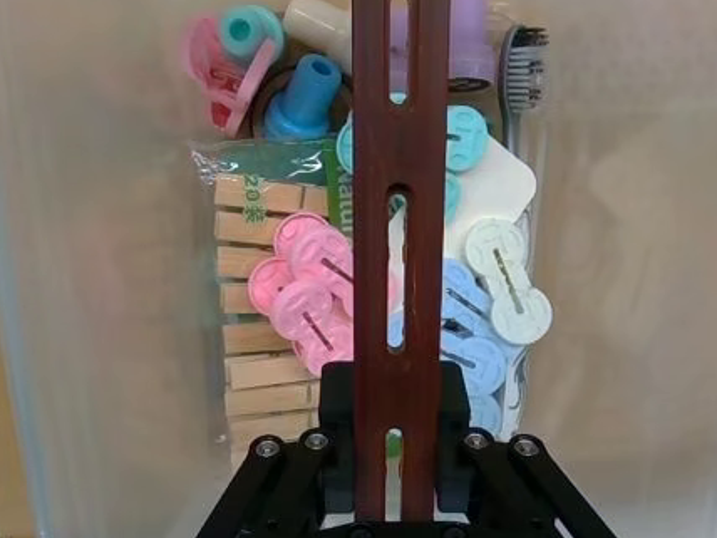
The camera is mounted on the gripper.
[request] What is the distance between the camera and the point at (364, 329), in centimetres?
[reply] 14.6 centimetres
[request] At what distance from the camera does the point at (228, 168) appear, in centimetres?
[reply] 26.5 centimetres
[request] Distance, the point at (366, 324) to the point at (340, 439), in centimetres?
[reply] 2.9 centimetres
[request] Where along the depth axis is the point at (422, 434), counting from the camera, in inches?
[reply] 5.9 inches
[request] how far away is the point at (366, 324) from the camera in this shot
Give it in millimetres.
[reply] 146 millimetres
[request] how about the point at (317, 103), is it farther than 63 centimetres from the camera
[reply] No
